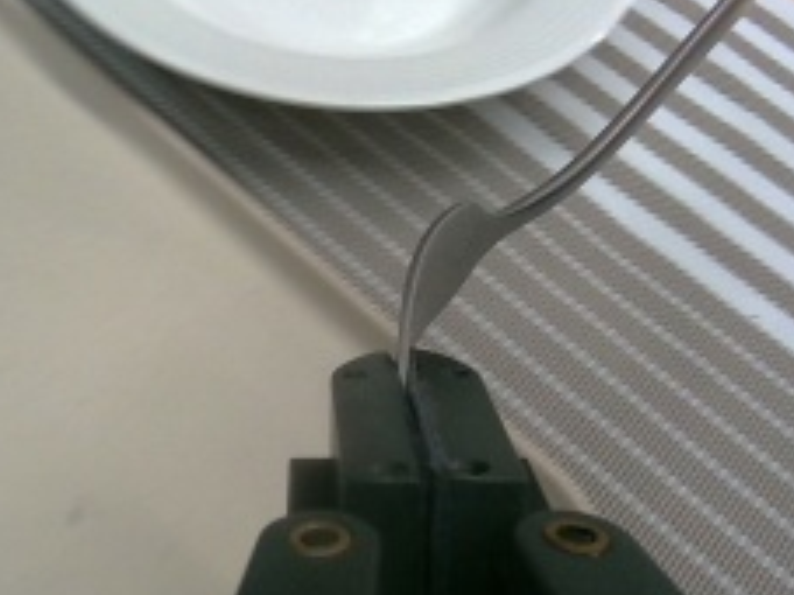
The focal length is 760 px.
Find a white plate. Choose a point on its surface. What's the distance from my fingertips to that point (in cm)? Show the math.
Where the fingertips would meet: at (391, 418), depth: about 11.2 cm
White plate: at (355, 33), depth: about 25.6 cm
Forward = object depth - fingertip depth = 25.6 - 11.2 = 14.4 cm
Right of the fingertips: about -0.1 cm
Down from the fingertips: about -12.1 cm
Distance = sqrt(forward^2 + right^2 + down^2) = sqrt(14.4^2 + (-0.1)^2 + (-12.1)^2) = 18.8 cm
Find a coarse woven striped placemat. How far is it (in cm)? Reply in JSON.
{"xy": [750, 334], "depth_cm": 22.6}
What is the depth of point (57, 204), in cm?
21.8
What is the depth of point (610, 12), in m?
0.24
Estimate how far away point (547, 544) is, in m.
0.07
